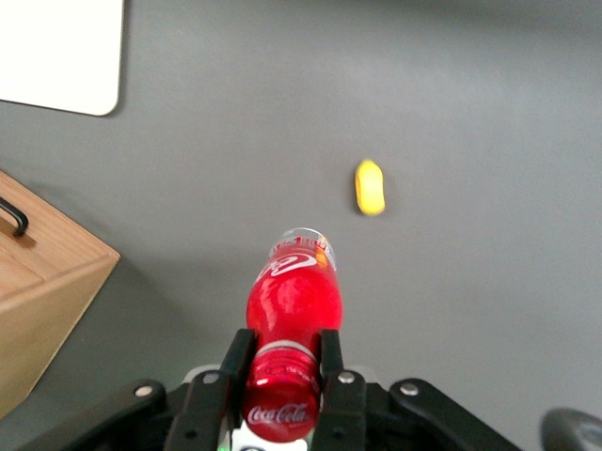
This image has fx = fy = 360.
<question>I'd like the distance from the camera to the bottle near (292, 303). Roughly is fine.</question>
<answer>The bottle near (292, 303) is at a depth of 157 mm.</answer>
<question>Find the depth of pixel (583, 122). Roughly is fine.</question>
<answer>The distance from the camera to pixel (583, 122) is 592 mm.</answer>
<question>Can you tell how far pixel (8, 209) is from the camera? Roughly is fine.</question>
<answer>From the lens, pixel (8, 209) is about 511 mm away.</answer>
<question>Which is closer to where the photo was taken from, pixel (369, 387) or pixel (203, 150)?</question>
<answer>Depth-wise, of pixel (369, 387) and pixel (203, 150), the nearer is pixel (369, 387).</answer>
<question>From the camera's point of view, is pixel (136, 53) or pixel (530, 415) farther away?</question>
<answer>Between pixel (530, 415) and pixel (136, 53), the more distant from the lens is pixel (530, 415).</answer>
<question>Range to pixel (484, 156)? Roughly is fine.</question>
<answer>In this image, the depth of pixel (484, 156) is roughly 606 mm.</answer>
